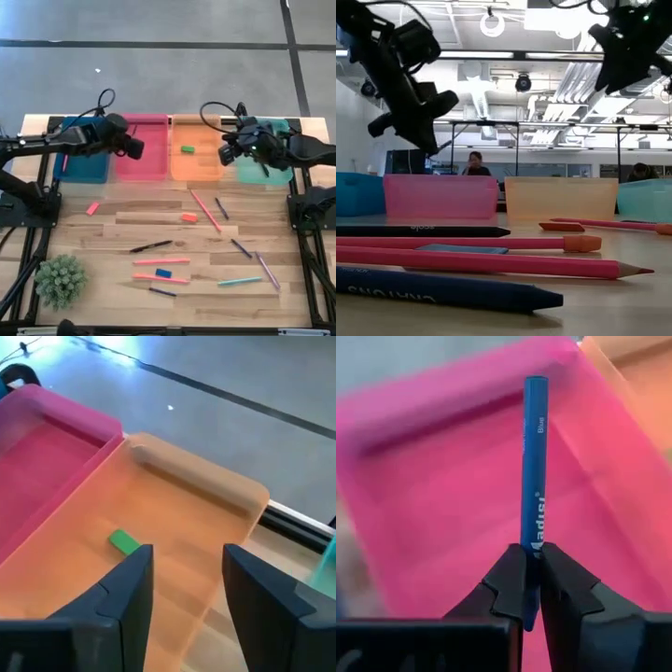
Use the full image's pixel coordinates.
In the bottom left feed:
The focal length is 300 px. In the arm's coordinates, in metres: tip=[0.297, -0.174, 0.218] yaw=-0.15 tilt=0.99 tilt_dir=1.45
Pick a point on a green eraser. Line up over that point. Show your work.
Green eraser: pixel (123, 541)
Spot straight below the gripper: (185, 662)
Error right in the picture ~ -0.069 m
Error up in the picture ~ 0.129 m
Picture right, in the arm's axes = (cos(yaw), sin(yaw)) = (cos(-0.15), sin(-0.15)) = (0.989, -0.149)
Picture up, in the arm's axes = (-sin(yaw), cos(yaw)) = (0.149, 0.989)
Move = error right * picture right + error up * picture up = -0.069 * (0.989, -0.149) + 0.129 * (0.149, 0.989) = (-0.049, 0.138) m
Goal = tip + move = (0.297, -0.174) + (-0.049, 0.138) = (0.248, -0.036) m
Distance to move = sqrt((-0.049)**2 + 0.138**2) = 0.146 m
Lined up to begin with (within 0.02 m)? 0.146 >= 0.02, so no
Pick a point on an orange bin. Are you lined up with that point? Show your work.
Orange bin: pixel (167, 504)
Spot straight below the gripper: (185, 662)
Error right in the picture ~ -0.016 m
Error up in the picture ~ 0.189 m
Picture right, in the arm's axes = (cos(yaw), sin(yaw)) = (cos(-0.15), sin(-0.15)) = (0.989, -0.149)
Picture up, in the arm's axes = (-sin(yaw), cos(yaw)) = (0.149, 0.989)
Move = error right * picture right + error up * picture up = -0.016 * (0.989, -0.149) + 0.189 * (0.149, 0.989) = (0.012, 0.189) m
Goal = tip + move = (0.297, -0.174) + (0.012, 0.189) = (0.309, 0.015) m
Distance to move = sqrt(0.012**2 + 0.189**2) = 0.189 m
Lined up (within 0.02 m)? 0.189 >= 0.02, so no
